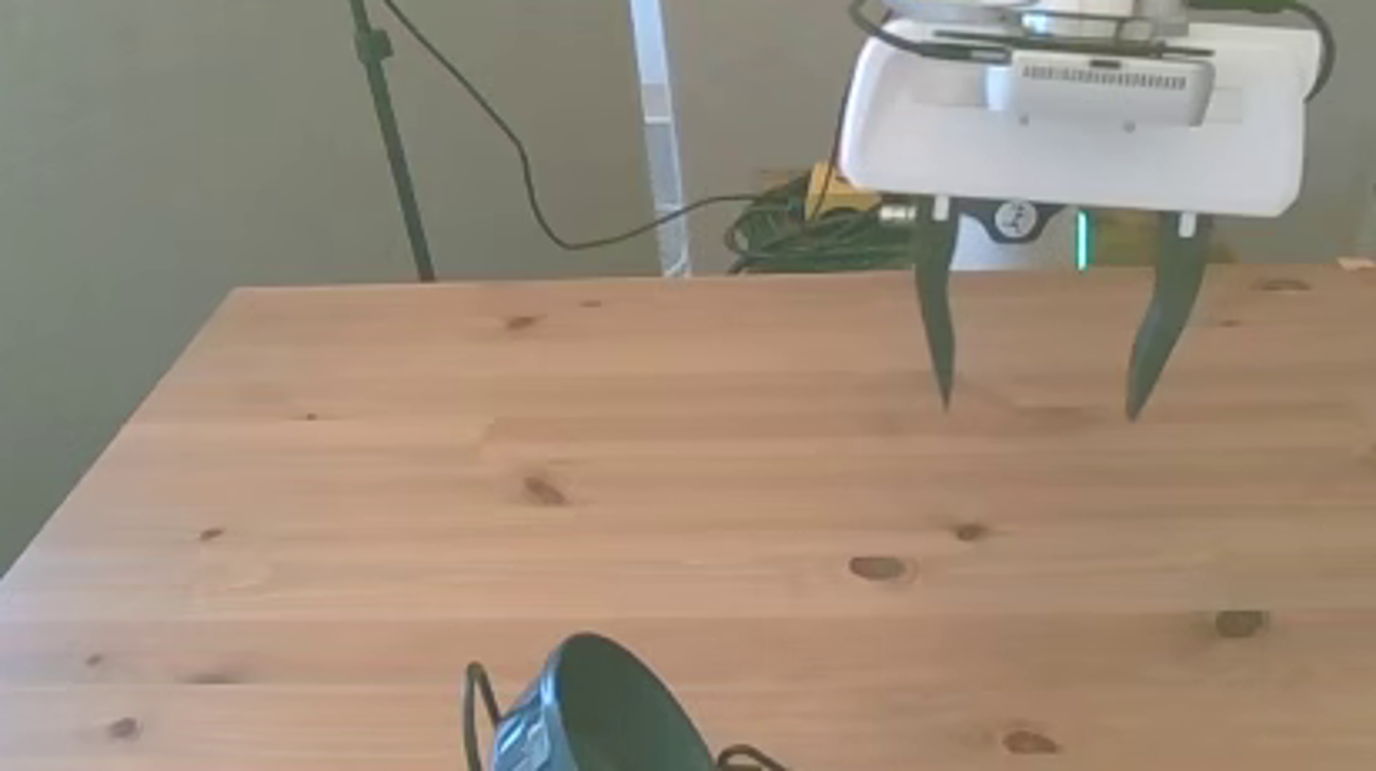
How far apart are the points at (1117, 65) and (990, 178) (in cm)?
7.0
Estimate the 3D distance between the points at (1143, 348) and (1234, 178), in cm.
8.4
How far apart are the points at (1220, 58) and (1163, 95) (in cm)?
2.7
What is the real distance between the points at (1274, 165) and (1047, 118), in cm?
9.8
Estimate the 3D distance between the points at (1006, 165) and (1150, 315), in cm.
9.5
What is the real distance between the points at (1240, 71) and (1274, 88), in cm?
1.6
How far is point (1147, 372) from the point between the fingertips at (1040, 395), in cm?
5.0
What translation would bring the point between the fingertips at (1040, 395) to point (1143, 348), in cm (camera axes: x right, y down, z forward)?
4.3, -2.1, -2.0
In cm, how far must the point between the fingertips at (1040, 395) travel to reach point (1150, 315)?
6.3
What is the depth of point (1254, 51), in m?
0.544
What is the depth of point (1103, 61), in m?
0.536
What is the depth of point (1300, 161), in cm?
55.6
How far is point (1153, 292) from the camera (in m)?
0.581
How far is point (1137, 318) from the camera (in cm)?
59.6
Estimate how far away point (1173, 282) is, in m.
0.580
